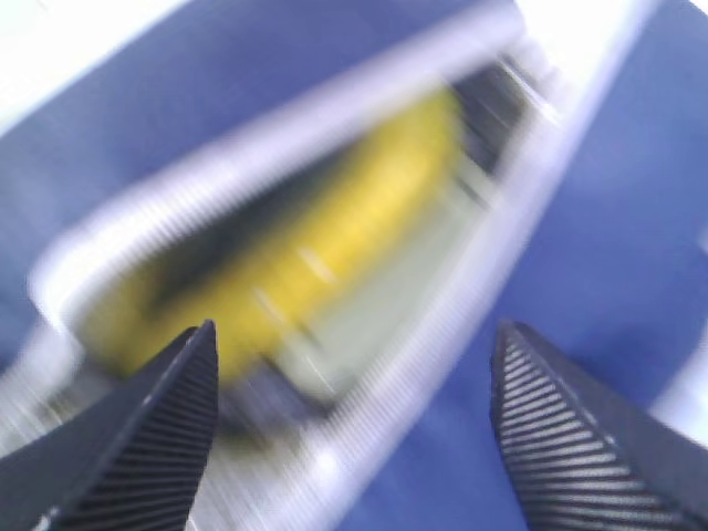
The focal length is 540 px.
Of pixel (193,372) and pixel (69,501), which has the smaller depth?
pixel (69,501)
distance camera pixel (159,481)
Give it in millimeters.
around 88 mm
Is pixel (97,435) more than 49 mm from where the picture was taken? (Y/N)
Y
